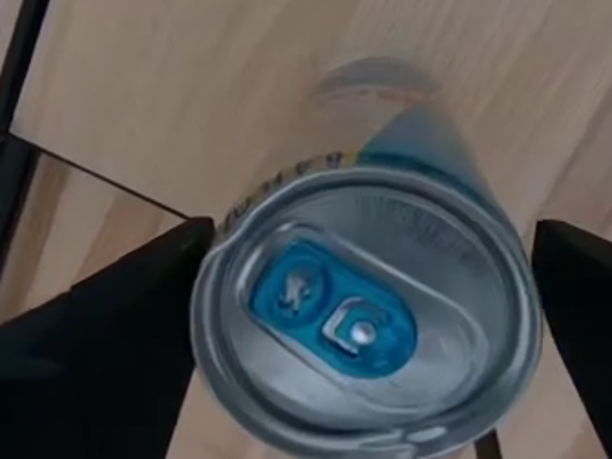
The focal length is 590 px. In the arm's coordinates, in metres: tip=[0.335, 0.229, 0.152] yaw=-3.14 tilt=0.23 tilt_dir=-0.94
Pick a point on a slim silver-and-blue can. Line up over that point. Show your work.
Slim silver-and-blue can: pixel (360, 315)
Spot straight below the gripper: (382, 249)
Offset right in the picture ≈ -0.002 m
Offset up in the picture ≈ -0.003 m
Picture right, in the arm's axes = (cos(yaw), sin(yaw)) = (cos(-3.14), sin(-3.14)) = (-1.000, -0.002)
Picture up, in the arm's axes = (-sin(yaw), cos(yaw)) = (0.002, -1.000)
Move = offset right * picture right + offset up * picture up = -0.002 * (-1.000, -0.002) + (-0.003) * (0.002, -1.000) = (0.002, 0.003) m
New position = tip + move = (0.335, 0.229) + (0.002, 0.003) = (0.337, 0.232) m
Distance to move = sqrt(0.002^2 + 0.003^2) = 0.004 m
Lined up before moving (within 0.02 m)? 0.004 < 0.02, so yes
